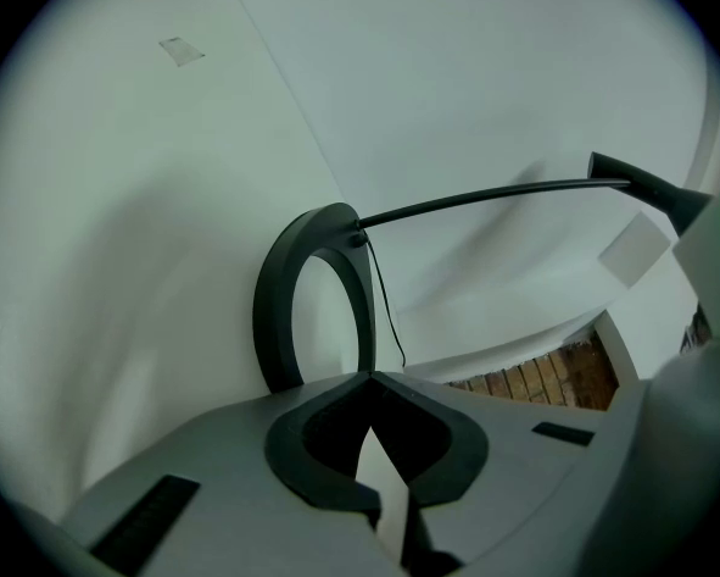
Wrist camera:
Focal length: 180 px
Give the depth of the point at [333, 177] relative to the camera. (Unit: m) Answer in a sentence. The point at [333, 177] sits 0.219 meters from the camera.
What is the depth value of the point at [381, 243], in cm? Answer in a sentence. The camera is separated from the point at [381, 243] by 30.9 centimeters.
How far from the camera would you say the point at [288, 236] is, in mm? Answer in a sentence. The camera is separated from the point at [288, 236] by 99 millimeters.
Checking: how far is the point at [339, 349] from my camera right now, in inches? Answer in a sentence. In this image, the depth of the point at [339, 349] is roughly 5.5 inches.
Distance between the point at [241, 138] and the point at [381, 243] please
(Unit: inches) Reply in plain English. Straight-line distance, the point at [241, 138] to the point at [381, 243]: 10.0 inches.
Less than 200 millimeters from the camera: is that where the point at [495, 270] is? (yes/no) No.
